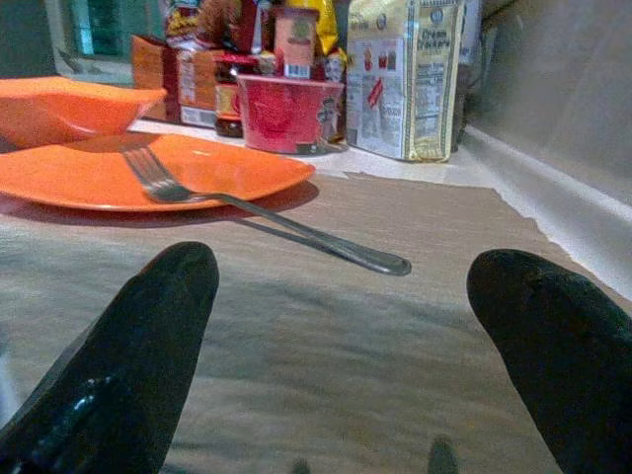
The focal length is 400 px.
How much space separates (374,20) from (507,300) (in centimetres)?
46.7

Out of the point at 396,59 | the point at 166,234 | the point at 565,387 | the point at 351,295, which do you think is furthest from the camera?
the point at 396,59

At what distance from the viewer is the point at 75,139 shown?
370 mm

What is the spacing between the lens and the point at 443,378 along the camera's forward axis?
19.2cm

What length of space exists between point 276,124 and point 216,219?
24.3cm

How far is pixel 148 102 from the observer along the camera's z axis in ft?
1.285

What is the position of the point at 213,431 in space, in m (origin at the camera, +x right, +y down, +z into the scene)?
(-0.060, 0.117, 0.238)

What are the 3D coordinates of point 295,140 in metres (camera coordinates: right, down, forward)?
(-0.022, -0.107, 0.464)

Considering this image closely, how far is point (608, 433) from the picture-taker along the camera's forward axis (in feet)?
0.205

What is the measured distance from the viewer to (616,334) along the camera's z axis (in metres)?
0.062

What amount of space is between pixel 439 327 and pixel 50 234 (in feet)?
0.660

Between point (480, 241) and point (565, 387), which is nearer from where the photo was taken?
point (565, 387)

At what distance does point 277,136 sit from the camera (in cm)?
46.1

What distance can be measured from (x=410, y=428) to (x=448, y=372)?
1.71 inches

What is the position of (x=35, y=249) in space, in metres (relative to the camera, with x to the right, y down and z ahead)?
(-0.144, 0.008, 0.208)

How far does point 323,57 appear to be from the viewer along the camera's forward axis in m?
0.553

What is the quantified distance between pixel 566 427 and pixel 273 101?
16.65 inches

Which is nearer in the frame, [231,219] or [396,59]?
[231,219]

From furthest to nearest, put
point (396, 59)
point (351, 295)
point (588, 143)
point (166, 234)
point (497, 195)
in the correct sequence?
point (396, 59) > point (497, 195) > point (588, 143) > point (166, 234) > point (351, 295)

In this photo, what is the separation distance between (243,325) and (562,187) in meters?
0.248

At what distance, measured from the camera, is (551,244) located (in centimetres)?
25.2

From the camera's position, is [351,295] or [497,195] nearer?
[351,295]

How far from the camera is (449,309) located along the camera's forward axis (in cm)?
17.8
